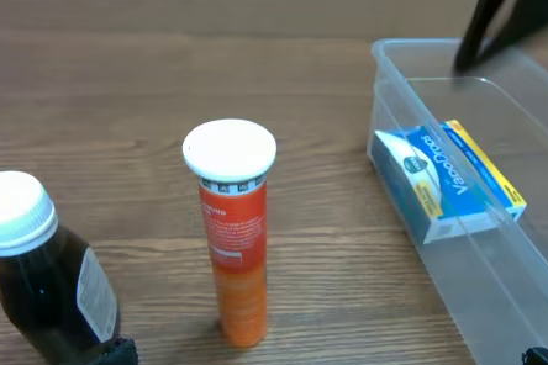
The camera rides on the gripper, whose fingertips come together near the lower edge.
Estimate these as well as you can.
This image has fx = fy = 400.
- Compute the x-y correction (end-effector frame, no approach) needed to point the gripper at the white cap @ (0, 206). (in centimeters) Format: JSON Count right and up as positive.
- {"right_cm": -12.2, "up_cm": 1.2}
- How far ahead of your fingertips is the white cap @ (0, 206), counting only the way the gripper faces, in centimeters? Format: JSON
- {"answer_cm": 6.5}
